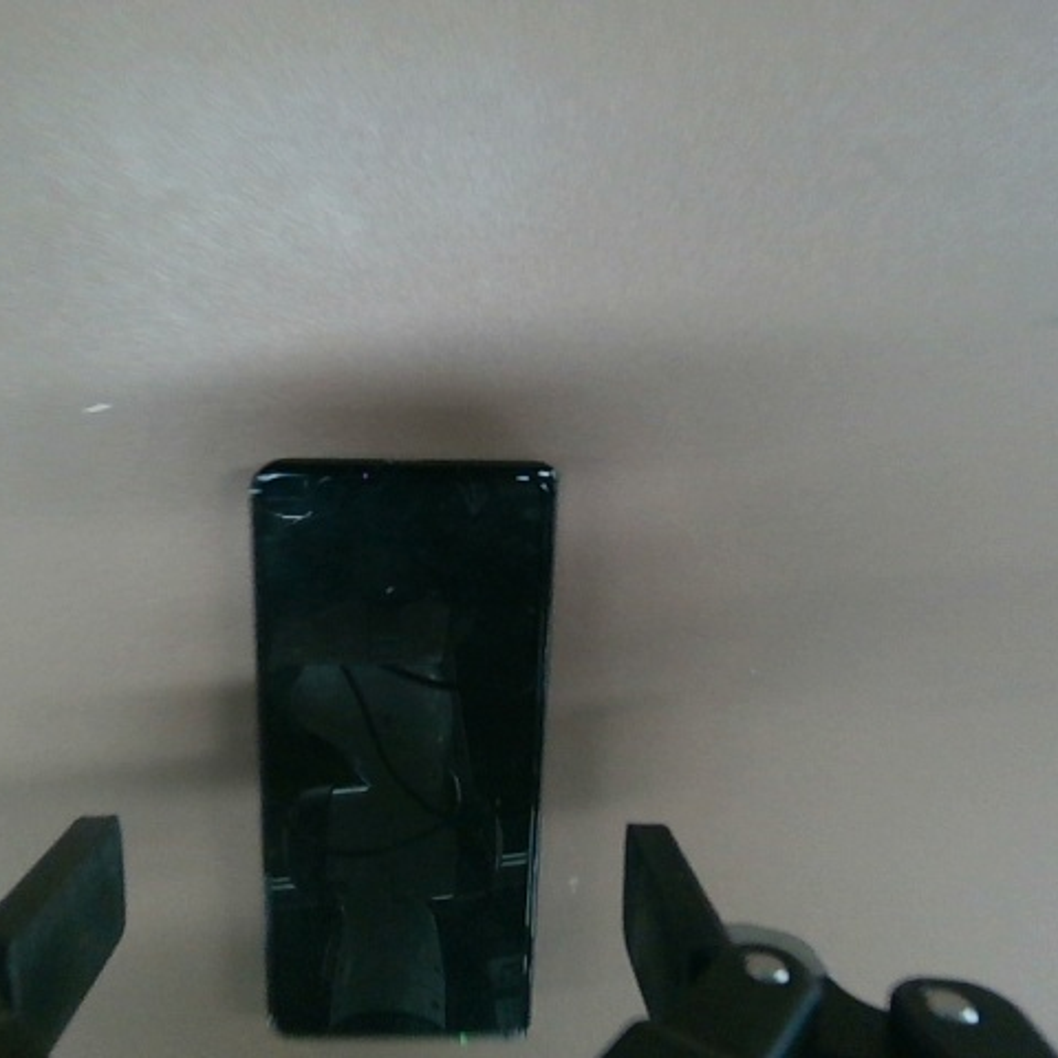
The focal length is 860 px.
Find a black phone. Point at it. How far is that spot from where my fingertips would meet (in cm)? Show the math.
Where the fingertips would meet: pixel (381, 843), depth ~ 16.4 cm
Black phone: pixel (400, 571), depth ~ 19.8 cm
Forward = object depth - fingertip depth = 19.8 - 16.4 = 3.4 cm
Right of the fingertips ~ 0.2 cm
Down from the fingertips ~ -5.1 cm
Total distance = sqrt(forward**2 + right**2 + down**2) = sqrt(3.4**2 + 0.2**2 + (-5.1)**2) = 6.1 cm
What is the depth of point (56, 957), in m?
0.12
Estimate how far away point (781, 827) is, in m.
0.23
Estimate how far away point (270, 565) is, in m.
0.20
